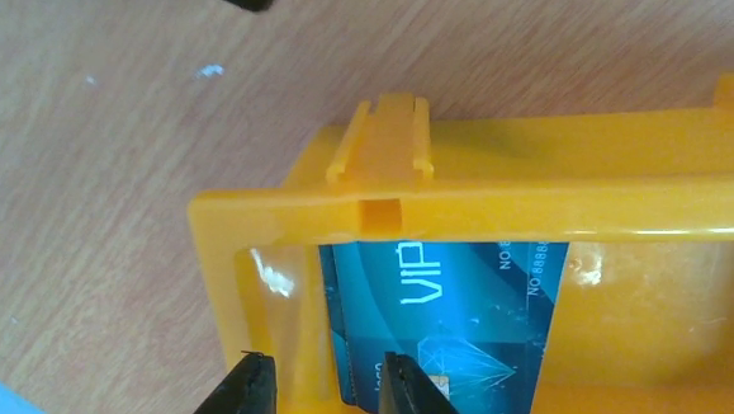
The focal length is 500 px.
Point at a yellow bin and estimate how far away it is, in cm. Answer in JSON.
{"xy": [455, 215], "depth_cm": 8.0}
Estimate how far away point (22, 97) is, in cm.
17.4
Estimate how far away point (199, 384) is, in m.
0.219
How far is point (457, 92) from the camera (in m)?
0.147
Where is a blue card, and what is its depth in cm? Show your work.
Location: (455, 324)
Edges: (334, 336), (548, 337)
Size in the image = sqrt((548 - 334)^2 + (337 - 336)^2) = 214 px
True size ≈ 6.4 cm
Depth = focal length * true size / size in the image = 500 * 6.4 / 214 = 15.0 cm
